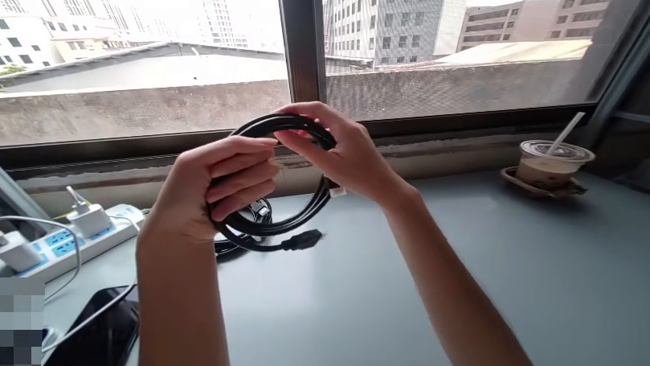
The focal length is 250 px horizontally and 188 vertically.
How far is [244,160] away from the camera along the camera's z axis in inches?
6.26

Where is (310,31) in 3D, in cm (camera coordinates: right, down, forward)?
(-2.2, -32.5, 35.7)

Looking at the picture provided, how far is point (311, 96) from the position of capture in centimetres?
44.7

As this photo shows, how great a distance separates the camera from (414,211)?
0.704 feet

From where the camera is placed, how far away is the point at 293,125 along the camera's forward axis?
0.693 feet

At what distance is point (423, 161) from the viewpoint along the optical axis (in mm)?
596

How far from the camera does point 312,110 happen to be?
0.200 metres

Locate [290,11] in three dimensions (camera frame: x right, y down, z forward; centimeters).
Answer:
(-5.3, -35.0, 33.0)

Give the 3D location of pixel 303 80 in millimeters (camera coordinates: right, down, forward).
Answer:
(-38, -243, 419)

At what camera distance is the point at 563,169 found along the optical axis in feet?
1.531

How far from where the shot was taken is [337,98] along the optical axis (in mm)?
1788

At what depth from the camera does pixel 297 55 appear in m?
0.383
